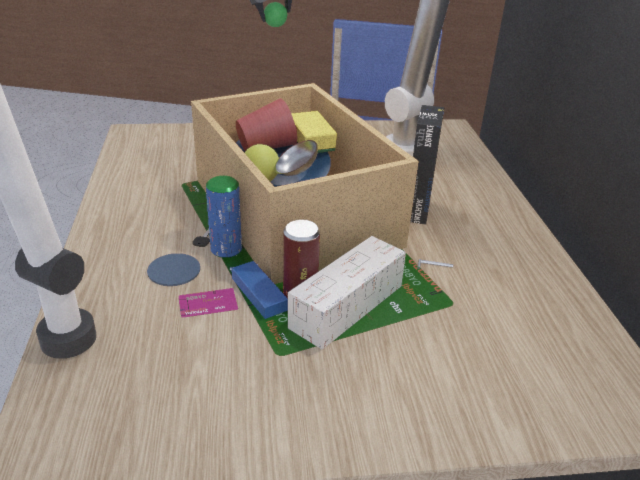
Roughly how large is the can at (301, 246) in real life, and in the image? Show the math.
Physical size ≈ 9.1 cm
Opposite edges: (301, 220), (301, 282)
Size in the image = 282 − 220 = 62 px
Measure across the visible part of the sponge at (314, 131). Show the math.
Physical size ≈ 6.6 cm
Opposite edges: (297, 134), (332, 129)
Size in the image = √((332 − 297)² + (134 − 129)²) = 35 px
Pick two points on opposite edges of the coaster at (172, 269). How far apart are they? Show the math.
Physical size ≈ 8.4 cm
Opposite edges: (147, 269), (199, 269)
Size in the image = 199 − 147 = 52 px
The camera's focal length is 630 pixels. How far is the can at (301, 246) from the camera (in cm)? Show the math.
Distance = focal length × physical size / size in the image = 630 × 9.1 / 62 = 92.5 cm
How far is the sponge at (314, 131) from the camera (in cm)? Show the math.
Distance = focal length × physical size / size in the image = 630 × 6.6 / 35 = 118.8 cm
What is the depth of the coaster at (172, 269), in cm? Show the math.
Distance = focal length × physical size / size in the image = 630 × 8.4 / 52 = 101.8 cm
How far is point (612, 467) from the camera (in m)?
0.772
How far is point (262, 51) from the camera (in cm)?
360.6
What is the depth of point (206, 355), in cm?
87.7
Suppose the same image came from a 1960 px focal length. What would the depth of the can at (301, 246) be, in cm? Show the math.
Distance = focal length × physical size / size in the image = 1960 × 9.1 / 62 = 287.7 cm
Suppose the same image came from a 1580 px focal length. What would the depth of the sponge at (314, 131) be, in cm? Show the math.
Distance = focal length × physical size / size in the image = 1580 × 6.6 / 35 = 297.9 cm
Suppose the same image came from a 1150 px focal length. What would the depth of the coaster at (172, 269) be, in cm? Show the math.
Distance = focal length × physical size / size in the image = 1150 × 8.4 / 52 = 185.8 cm
